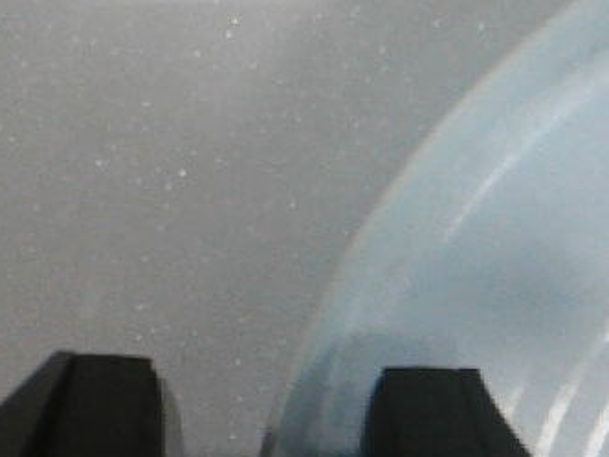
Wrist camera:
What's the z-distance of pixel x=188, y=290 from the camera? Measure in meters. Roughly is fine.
0.12 m
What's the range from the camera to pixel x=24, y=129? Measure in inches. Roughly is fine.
5 in
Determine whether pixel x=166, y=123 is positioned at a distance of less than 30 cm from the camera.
yes
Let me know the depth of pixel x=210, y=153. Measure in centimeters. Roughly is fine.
12 cm
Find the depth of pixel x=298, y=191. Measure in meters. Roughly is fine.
0.12 m
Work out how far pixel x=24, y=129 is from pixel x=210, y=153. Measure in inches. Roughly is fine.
1 in
